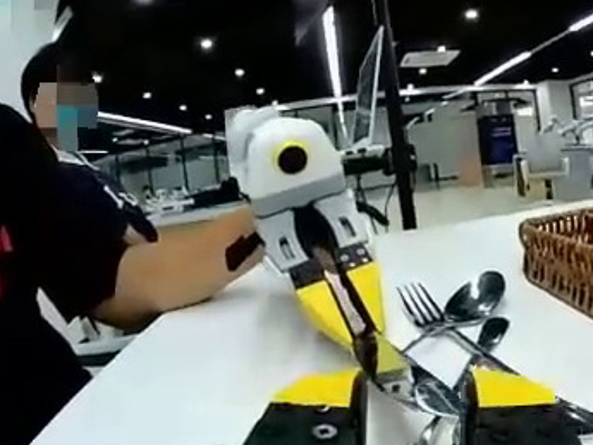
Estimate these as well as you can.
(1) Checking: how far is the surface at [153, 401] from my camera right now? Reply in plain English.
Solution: Somewhere near 22.1 centimetres.
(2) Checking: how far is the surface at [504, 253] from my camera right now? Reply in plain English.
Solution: Somewhere near 36.9 centimetres.
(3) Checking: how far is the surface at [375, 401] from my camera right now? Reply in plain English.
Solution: Somewhere near 18.2 centimetres.
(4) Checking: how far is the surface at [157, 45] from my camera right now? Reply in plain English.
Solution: Somewhere near 394.5 centimetres.
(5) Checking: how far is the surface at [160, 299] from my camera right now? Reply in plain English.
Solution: Somewhere near 41.0 centimetres.
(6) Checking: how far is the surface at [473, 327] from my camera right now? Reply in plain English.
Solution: Somewhere near 22.9 centimetres.
